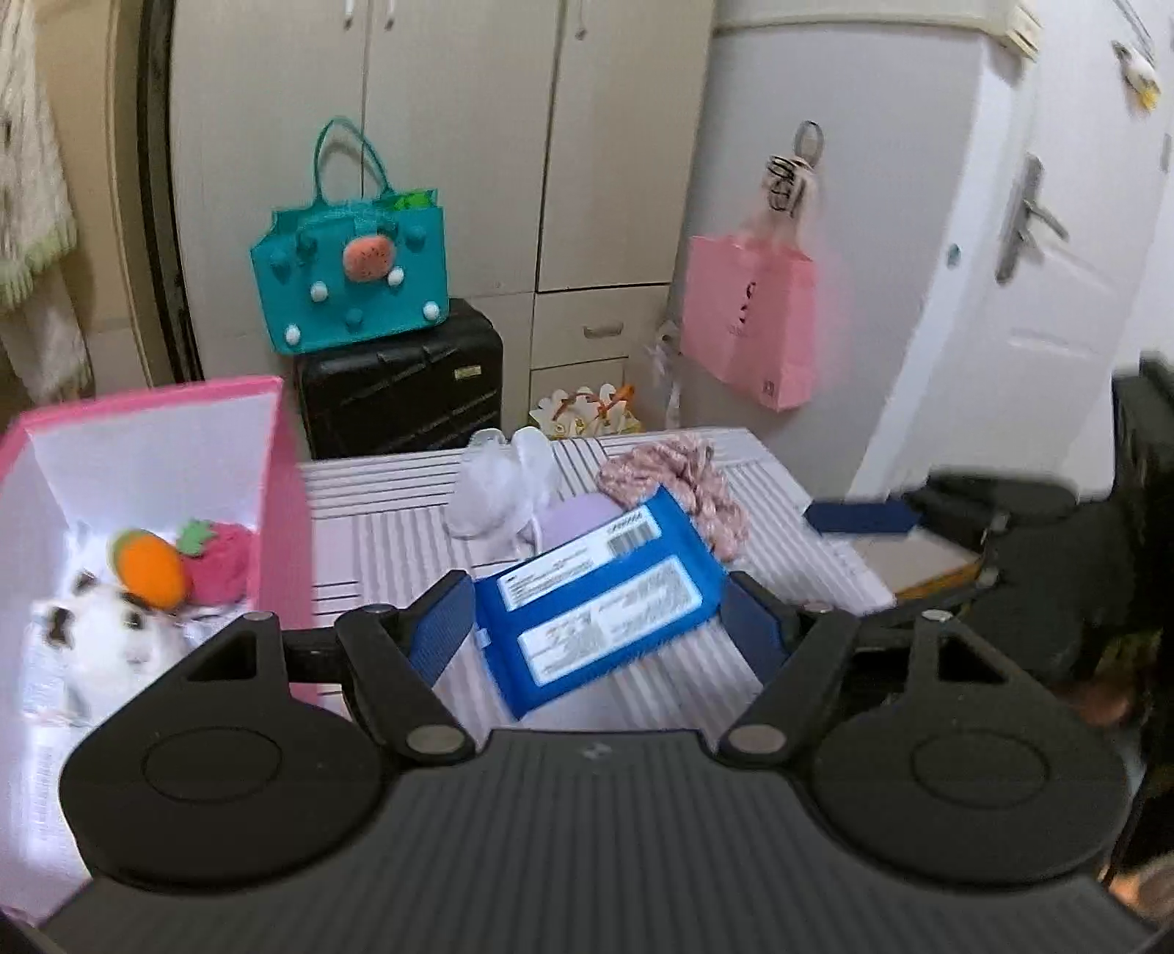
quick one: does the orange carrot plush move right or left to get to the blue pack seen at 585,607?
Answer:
Right.
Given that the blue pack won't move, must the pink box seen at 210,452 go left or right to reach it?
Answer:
Right.
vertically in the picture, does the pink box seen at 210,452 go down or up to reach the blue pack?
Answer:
Down.
